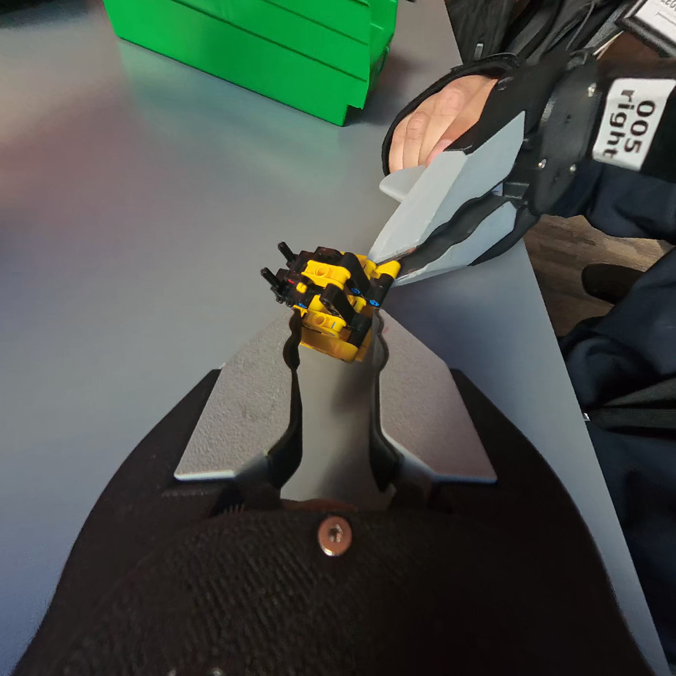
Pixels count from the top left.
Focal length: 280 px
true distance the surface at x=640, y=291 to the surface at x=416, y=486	375 mm
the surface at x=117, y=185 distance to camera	213 mm
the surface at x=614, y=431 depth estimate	261 mm
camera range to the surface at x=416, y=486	65 mm
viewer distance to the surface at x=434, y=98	190 mm
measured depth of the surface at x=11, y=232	175 mm
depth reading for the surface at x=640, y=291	289 mm
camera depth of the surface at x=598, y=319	352 mm
